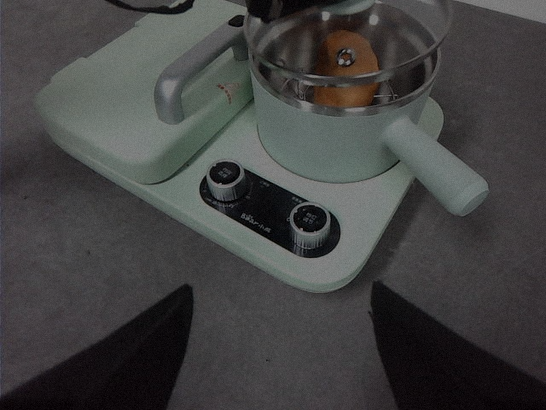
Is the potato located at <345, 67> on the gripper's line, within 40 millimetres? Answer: no
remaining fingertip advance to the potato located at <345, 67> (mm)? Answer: 230 millimetres
